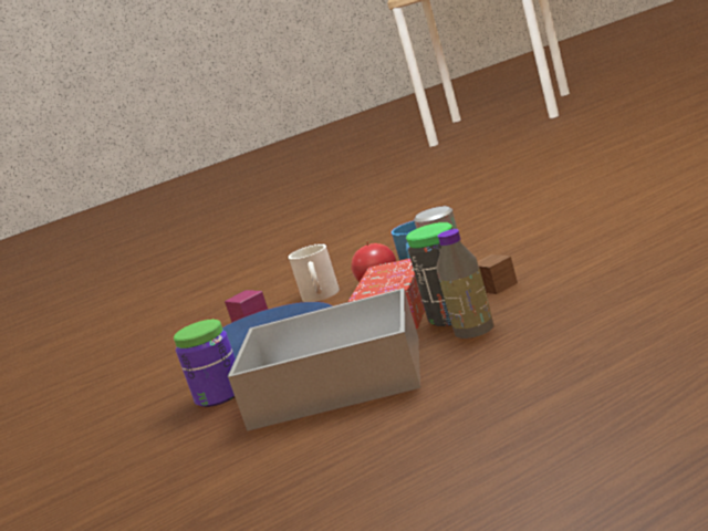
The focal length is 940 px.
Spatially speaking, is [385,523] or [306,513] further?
[306,513]

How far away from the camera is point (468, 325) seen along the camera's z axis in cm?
131.4

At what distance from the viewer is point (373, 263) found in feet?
5.365

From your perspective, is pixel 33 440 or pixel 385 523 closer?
pixel 385 523

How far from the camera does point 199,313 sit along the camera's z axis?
1.853 meters

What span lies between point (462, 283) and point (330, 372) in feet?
0.759

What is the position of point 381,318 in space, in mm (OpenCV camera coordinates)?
(39, 77, 1367)

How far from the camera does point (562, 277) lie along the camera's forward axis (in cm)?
144.8

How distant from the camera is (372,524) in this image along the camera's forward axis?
3.036 ft

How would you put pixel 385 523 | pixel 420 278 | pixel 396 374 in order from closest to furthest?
1. pixel 385 523
2. pixel 396 374
3. pixel 420 278

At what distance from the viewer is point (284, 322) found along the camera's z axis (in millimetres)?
1377

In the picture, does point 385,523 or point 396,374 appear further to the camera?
point 396,374

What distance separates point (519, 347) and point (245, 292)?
627mm

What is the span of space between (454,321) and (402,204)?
3.183 feet

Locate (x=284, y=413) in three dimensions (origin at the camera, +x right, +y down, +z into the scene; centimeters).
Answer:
(-9.0, 19.3, 122.5)

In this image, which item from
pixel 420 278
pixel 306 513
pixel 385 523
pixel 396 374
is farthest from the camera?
pixel 420 278

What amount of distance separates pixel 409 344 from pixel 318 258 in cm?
50.3

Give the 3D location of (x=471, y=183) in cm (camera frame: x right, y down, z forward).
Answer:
(28.5, -19.9, 226.7)

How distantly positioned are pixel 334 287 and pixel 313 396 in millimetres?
514

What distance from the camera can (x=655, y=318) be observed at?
120.1cm

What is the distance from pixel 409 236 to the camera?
1381mm

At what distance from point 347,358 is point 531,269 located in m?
0.455

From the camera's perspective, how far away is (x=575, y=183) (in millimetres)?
1977
